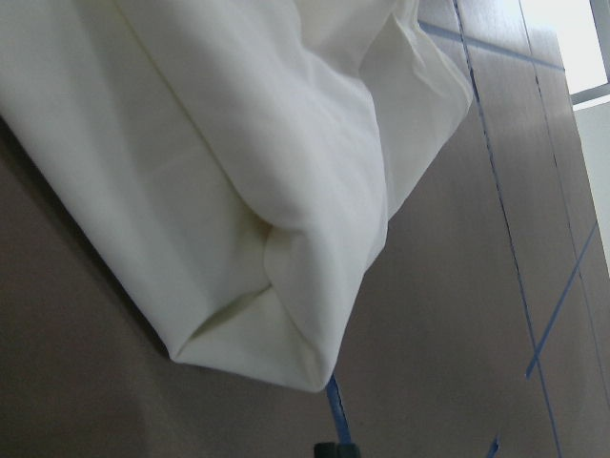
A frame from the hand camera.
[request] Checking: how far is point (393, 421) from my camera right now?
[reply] About 0.293 m.
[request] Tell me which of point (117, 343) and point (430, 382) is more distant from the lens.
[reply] Point (430, 382).
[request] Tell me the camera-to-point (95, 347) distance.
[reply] About 0.159 m.
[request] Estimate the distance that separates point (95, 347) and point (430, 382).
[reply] About 0.259 m.
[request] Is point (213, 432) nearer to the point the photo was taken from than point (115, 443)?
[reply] No.
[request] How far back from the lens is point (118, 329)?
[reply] About 0.166 m.
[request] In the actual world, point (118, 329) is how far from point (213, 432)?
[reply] About 0.063 m.
